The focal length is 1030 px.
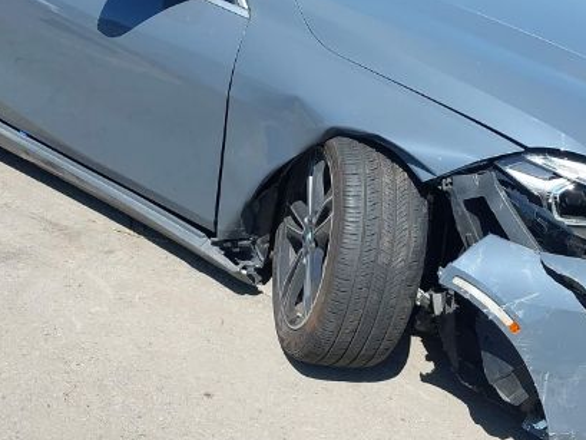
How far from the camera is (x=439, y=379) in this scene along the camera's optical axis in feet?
10.9

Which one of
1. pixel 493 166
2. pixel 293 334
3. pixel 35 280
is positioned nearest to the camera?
pixel 493 166

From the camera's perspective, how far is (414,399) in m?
3.21

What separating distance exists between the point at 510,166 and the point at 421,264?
16.0 inches

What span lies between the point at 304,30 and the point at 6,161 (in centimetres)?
211

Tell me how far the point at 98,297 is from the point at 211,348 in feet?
1.64

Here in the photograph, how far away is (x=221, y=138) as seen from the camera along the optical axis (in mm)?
3203

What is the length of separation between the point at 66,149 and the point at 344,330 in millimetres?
1410

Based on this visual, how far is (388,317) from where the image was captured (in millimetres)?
2919

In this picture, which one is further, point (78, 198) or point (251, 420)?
point (78, 198)

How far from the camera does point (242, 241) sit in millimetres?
3381

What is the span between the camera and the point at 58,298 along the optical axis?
142 inches

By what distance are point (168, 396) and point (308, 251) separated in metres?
0.60

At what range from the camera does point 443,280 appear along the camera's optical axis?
2.67 meters

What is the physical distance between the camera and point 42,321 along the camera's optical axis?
136 inches

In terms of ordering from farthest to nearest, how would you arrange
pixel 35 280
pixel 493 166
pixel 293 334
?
pixel 35 280, pixel 293 334, pixel 493 166

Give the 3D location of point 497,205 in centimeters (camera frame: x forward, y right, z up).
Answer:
(264, 53, 4)

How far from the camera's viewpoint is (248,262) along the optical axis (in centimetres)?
338

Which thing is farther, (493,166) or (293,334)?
(293,334)

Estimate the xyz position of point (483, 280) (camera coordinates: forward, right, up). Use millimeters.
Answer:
(2599, 479, -150)

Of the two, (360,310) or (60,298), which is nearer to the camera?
(360,310)

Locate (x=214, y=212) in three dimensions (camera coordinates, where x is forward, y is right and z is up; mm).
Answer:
(3322, -251, 24)

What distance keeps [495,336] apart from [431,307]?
0.78ft
